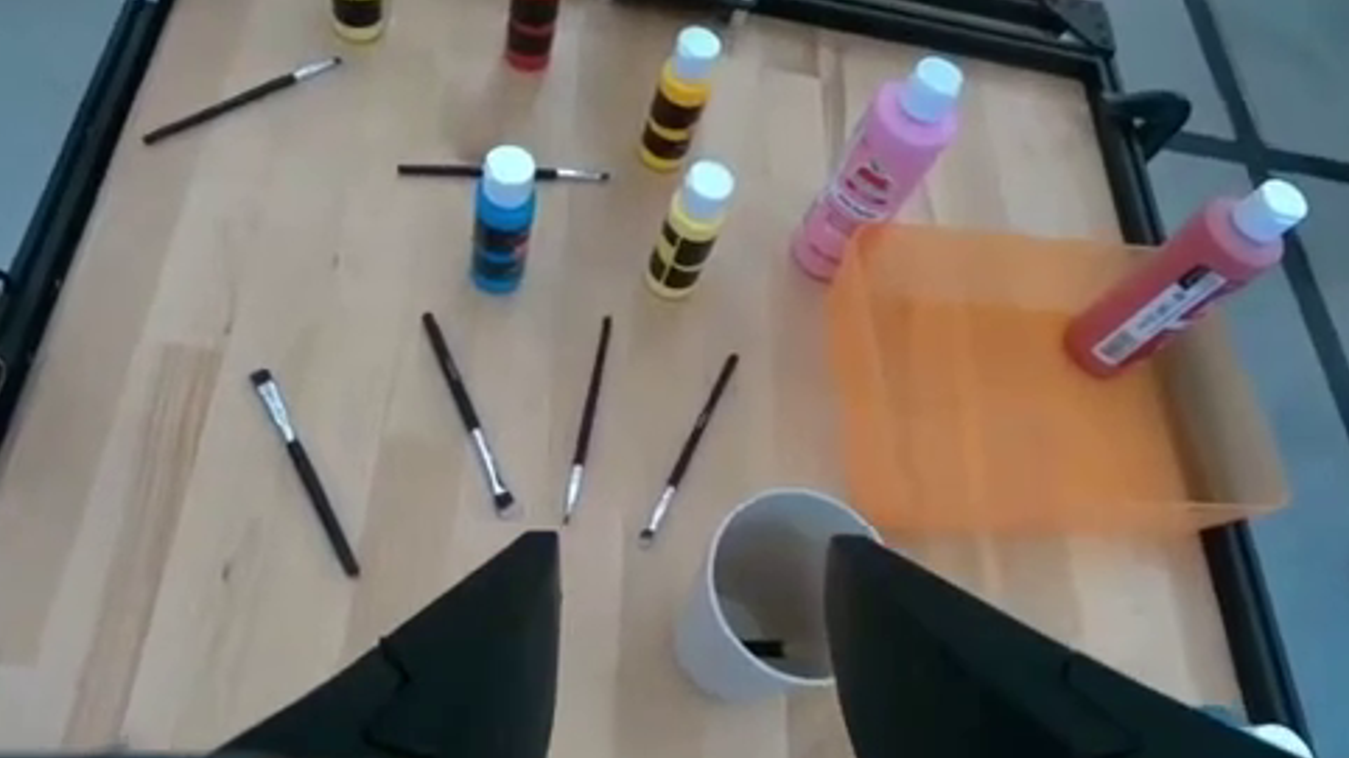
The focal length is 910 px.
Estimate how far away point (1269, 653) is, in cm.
54.2
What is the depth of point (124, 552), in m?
0.46
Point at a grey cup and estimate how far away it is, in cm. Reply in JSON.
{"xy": [762, 594], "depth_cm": 48.1}
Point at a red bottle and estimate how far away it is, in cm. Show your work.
Pixel: (1182, 272)
Edges: (1072, 361), (1300, 190)
Size in pixels = sqrt((1300 - 1072)^2 + (361 - 190)^2) = 285 px
True size ≈ 16.5 cm
Depth = focal length * true size / size in pixels = 910 * 16.5 / 285 = 52.7 cm
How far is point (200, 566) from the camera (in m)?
0.46
